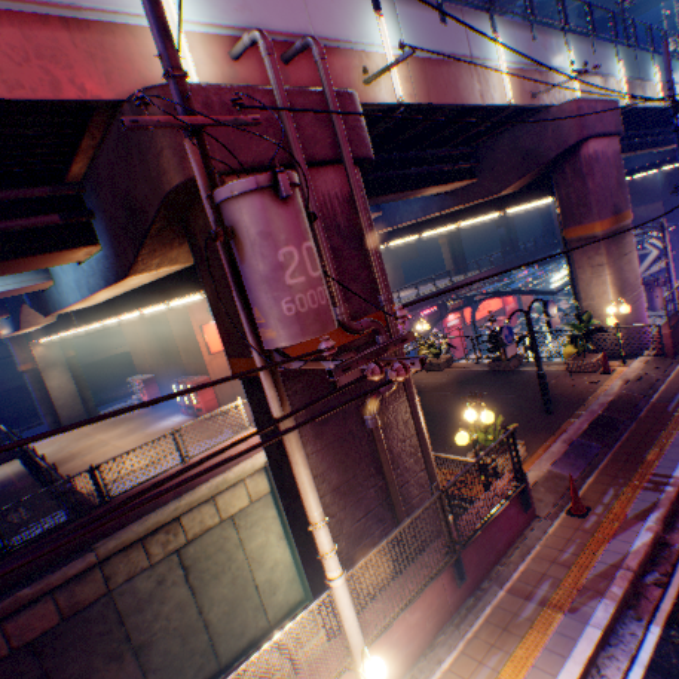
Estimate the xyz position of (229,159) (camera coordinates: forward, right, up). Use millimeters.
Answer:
(7328, -1641, 2737)

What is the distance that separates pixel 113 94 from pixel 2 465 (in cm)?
2842

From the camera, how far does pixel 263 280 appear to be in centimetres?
460

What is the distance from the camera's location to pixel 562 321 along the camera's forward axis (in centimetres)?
4783

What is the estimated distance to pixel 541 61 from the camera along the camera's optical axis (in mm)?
15271

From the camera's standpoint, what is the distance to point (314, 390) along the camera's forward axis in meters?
8.27

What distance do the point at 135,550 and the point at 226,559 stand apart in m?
3.12

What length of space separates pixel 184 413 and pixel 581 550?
913 inches

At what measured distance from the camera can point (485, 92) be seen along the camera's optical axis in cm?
1317

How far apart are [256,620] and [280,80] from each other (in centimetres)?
1724

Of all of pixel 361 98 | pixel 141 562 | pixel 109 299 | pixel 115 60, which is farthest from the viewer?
pixel 109 299

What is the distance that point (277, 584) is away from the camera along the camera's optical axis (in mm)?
17899

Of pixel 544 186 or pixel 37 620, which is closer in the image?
pixel 37 620

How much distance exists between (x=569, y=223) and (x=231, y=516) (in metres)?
16.0

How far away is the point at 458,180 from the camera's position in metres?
17.8

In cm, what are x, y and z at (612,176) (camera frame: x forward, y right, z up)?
(1681, 1014, 605)

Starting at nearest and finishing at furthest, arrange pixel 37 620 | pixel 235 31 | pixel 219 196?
pixel 219 196 < pixel 235 31 < pixel 37 620

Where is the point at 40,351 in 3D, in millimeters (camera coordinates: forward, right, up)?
(32390, -19232, -736)

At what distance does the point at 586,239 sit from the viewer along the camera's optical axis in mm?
16667

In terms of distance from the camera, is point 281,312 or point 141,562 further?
point 141,562

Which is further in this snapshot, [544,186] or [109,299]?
[544,186]

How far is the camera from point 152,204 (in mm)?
7631

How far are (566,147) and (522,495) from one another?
12217mm
